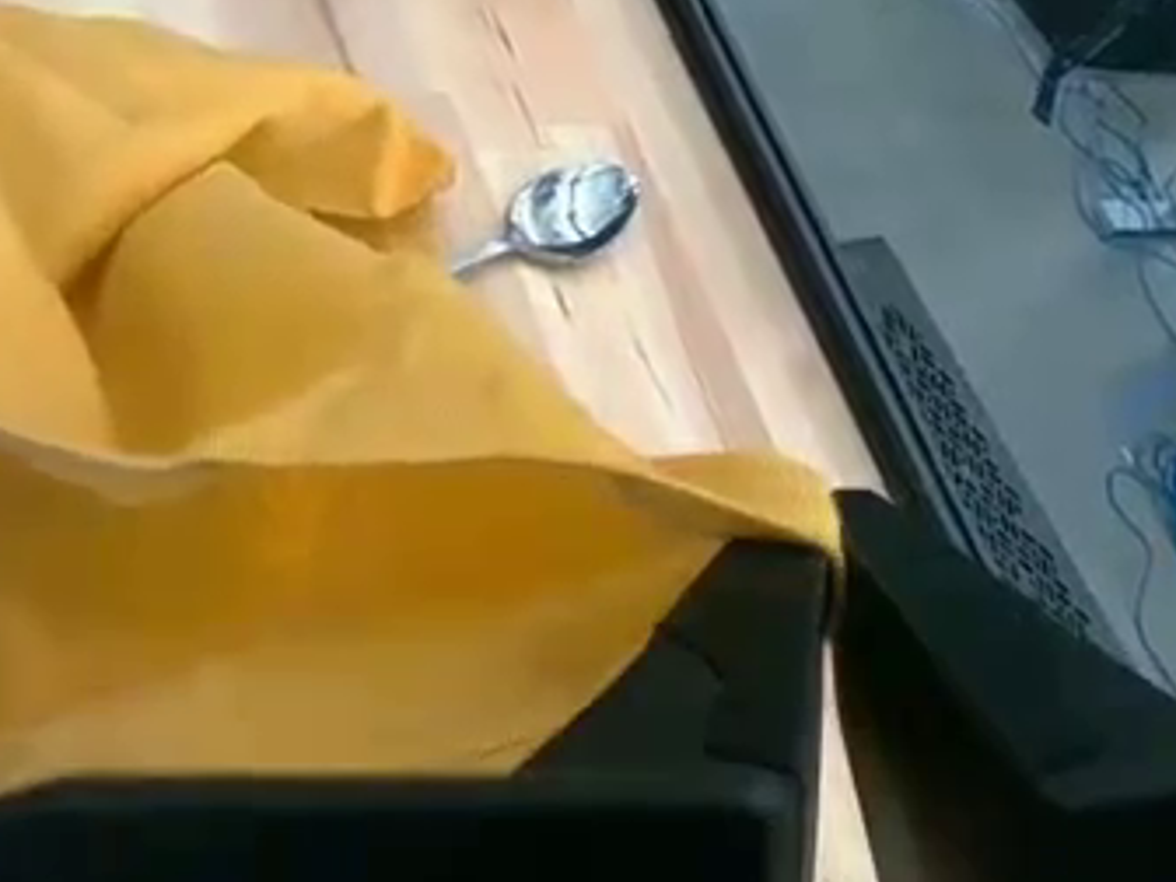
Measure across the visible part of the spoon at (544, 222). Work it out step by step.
Actual span ≈ 3.6 cm
Edges: (540, 178), (549, 265)
Apparent span = √((549 − 540)² + (265 − 178)²) = 87 px
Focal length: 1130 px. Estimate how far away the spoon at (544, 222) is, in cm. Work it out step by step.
Distance from the camera = focal length × actual span ÷ apparent span = 1130 × 3.6 ÷ 87 = 46.8 cm
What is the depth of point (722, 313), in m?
0.49
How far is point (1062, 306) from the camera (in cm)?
229.0
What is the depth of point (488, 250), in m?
0.43
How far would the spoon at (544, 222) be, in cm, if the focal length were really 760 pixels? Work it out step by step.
Distance from the camera = focal length × actual span ÷ apparent span = 760 × 3.6 ÷ 87 = 31.4 cm
